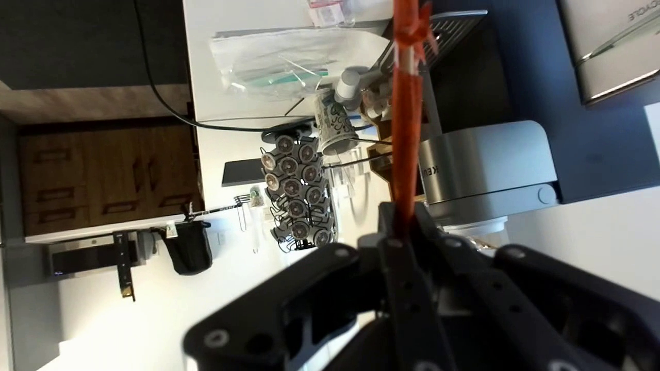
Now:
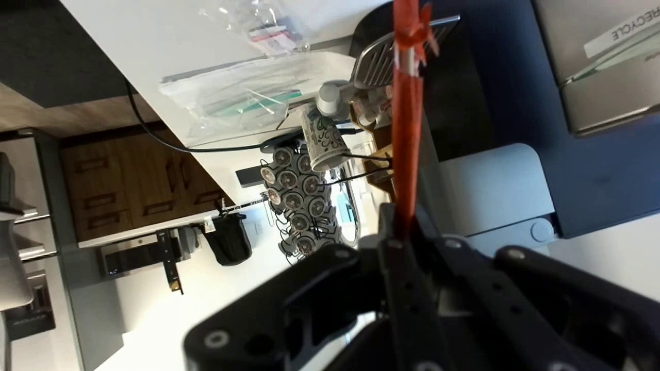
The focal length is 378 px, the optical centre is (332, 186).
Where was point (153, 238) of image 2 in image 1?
[109, 239]
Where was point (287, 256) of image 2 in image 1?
[280, 243]
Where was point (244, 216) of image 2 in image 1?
[209, 225]
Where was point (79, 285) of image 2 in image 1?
[20, 284]
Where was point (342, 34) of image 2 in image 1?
[382, 17]
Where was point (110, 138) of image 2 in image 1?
[76, 130]
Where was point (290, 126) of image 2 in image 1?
[296, 114]
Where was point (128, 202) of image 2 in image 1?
[87, 198]
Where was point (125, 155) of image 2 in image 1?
[90, 150]
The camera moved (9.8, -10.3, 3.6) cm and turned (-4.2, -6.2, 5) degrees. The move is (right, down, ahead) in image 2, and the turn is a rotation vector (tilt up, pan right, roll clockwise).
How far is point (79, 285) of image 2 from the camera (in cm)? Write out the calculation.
Same point in image 1: (20, 284)
Lens distortion: small
With the camera's turn undone = (20, 284) rotated by (4.2, 6.2, -5) degrees = (95, 271)
Shift in x = 95 - 79 = 16 px
Pixels from centre = 95 - 332 = -237 px
Depth = (focal length * move right - pixels from centre * move ahead) / shift = (378 * 9.8 - (-237) * 3.6) / 16 = (3704.4 - (-853.2)) / 16 = 4557.6 / 16 = 284.9 cm
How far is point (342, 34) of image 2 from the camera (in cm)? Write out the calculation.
Same point in image 1: (382, 17)
Lens distortion: small
With the camera's turn undone = (382, 17) rotated by (4.2, 6.2, -5) degrees = (410, -27)
Shift in x = 410 - 342 = 68 px
Pixels from centre = 410 - 332 = 78 px
Depth = (focal length * move right - pixels from centre * move ahead) / shift = (378 * 9.8 - 78 * 3.6) / 68 = (3704.4 - 280.8) / 68 = 3423.6 / 68 = 50.3 cm
